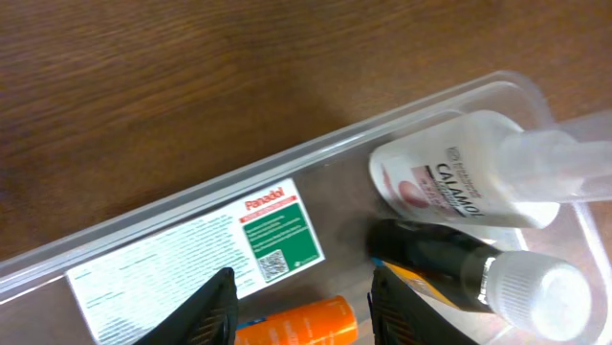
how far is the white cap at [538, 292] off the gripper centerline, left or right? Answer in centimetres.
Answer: It's 8.5 centimetres right.
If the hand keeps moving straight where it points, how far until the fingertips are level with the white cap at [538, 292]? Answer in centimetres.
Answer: About 1.0 centimetres.
